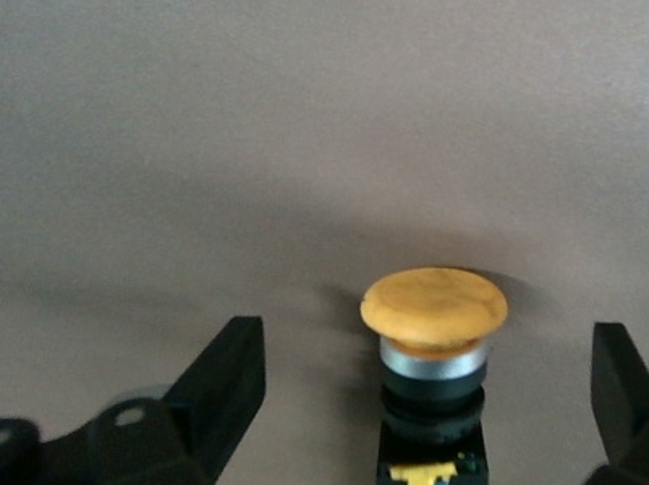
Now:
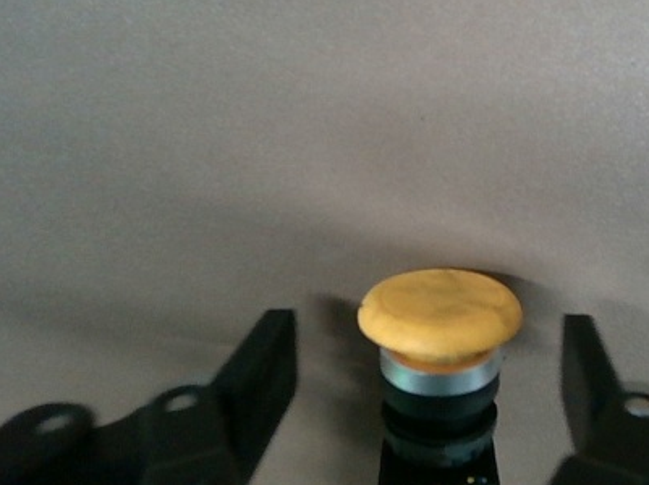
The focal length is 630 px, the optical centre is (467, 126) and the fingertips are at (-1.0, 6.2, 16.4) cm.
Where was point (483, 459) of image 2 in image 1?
[471, 437]
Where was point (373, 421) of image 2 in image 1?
[373, 402]
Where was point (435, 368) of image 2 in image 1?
[429, 354]
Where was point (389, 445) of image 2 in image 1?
[387, 424]
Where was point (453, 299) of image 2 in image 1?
[446, 294]
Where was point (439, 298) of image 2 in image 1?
[433, 293]
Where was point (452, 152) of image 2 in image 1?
[444, 162]
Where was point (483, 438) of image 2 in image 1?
[472, 418]
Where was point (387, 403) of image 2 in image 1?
[386, 386]
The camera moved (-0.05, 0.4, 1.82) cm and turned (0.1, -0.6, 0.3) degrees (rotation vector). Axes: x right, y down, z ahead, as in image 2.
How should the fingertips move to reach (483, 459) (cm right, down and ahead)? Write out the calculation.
Same point in image 1: (471, 437)
Lens distortion: small
Without the rotation = (471, 437) rotated by (-0.1, 0.6, -0.3) degrees = (479, 438)
Disparity in y = 438 − 459 = -21 px
Pixels from centre = 438 − 126 = 312 px
Depth = (focal length × move down − pixels from centre × move ahead) / disparity = (630 × 0.4 − 312 × 1.82) / (-21) = (252 − 567.84) / (-21) = -315.84 / (-21) = 15.0 cm
Right of the camera = (x − centre x) × depth / focal length = (483 − 467) × 15.0 / 630 = 0.4 cm
Down from the camera = (y − centre y) × depth / focal length = (459 − 126) × 15.0 / 630 = 7.9 cm
From the fingertips = (right, down, depth) − fingertips = (0.4, 7.9, 15.0) − (-1.0, 6.2, 16.4) = (1.4, 1.7, -1.4) cm
Would closing now pinch that exact spot? maybe
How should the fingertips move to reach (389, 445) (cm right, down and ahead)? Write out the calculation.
Same point in image 1: (387, 424)
Lens distortion: small
Without the rotation = (387, 424) rotated by (-0.1, 0.6, -0.3) degrees = (395, 425)
Disparity in y = 425 − 445 = -20 px
Pixels from centre = 425 − 126 = 299 px
Depth = (focal length × move down − pixels from centre × move ahead) / disparity = (630 × 0.4 − 299 × 1.82) / (-20) = (252 − 544.18) / (-20) = -292.18 / (-20) = 14.6 cm
Right of the camera = (x − centre x) × depth / focal length = (389 − 467) × 14.6 / 630 = -1.8 cm
Down from the camera = (y − centre y) × depth / focal length = (445 − 126) × 14.6 / 630 = 7.4 cm
From the fingertips = (right, down, depth) − fingertips = (-1.8, 7.4, 14.6) − (-1.0, 6.2, 16.4) = (-0.8, 1.2, -1.8) cm
Would closing now pinch that exact spot? maybe
